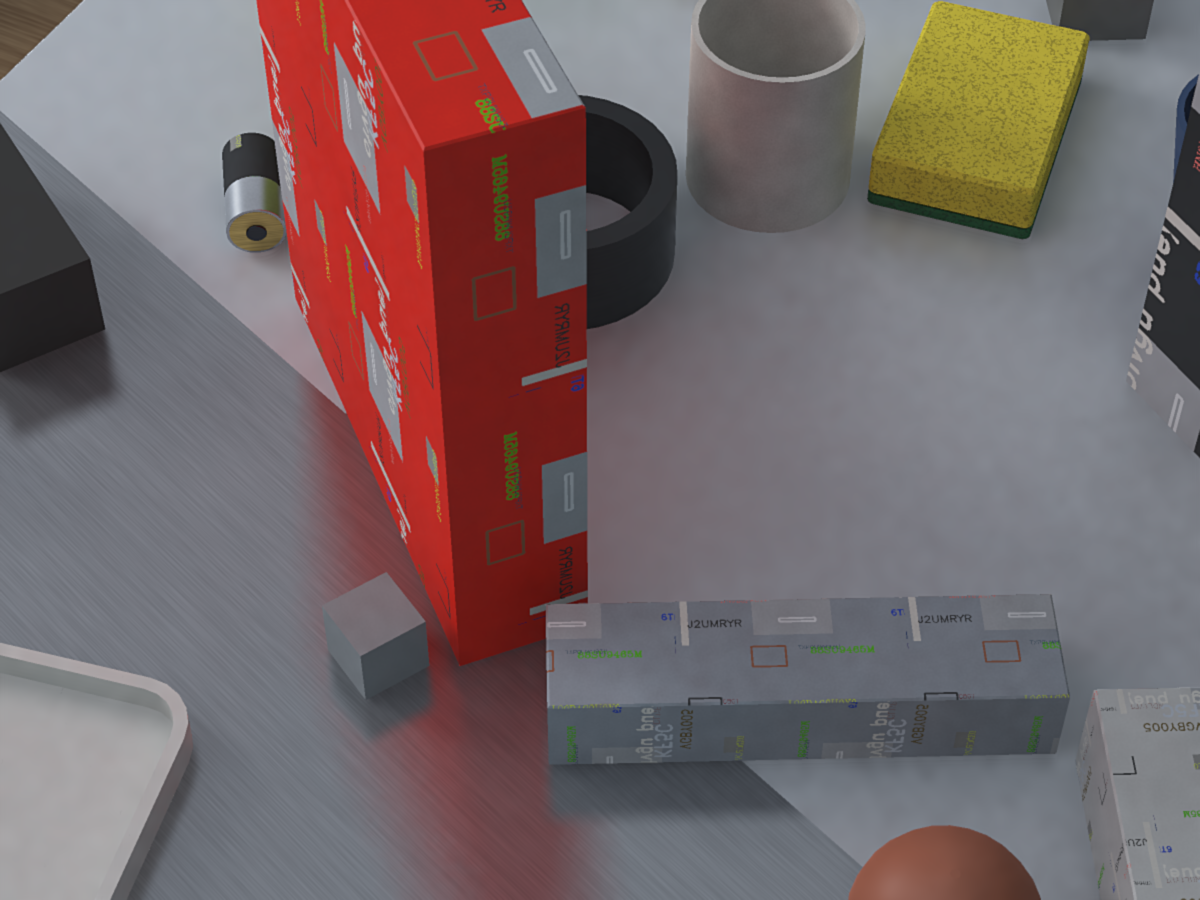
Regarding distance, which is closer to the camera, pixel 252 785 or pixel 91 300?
pixel 252 785

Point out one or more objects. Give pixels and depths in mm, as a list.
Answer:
- battery [252, 193]: 1084 mm
- cube [376, 635]: 927 mm

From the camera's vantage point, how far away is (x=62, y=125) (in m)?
1.15

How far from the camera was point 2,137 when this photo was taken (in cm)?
108.2

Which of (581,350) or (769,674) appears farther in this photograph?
(769,674)

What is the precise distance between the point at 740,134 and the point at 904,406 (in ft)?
0.45

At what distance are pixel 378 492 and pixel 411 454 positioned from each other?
9.3cm

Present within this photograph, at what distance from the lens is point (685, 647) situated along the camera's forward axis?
0.91m

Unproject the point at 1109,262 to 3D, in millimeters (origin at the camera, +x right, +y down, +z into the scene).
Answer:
(222, -82, 1094)

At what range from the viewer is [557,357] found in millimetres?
843

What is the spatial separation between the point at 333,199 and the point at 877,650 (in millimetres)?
258

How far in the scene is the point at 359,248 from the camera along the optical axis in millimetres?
898

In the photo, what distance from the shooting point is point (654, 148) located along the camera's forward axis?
1.07m

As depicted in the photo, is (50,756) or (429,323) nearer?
(429,323)

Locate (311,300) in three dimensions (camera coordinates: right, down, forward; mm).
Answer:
(-119, -62, 1037)

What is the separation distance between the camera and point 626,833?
0.91 m

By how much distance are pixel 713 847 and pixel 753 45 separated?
0.39 metres

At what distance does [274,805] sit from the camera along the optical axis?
0.91 meters
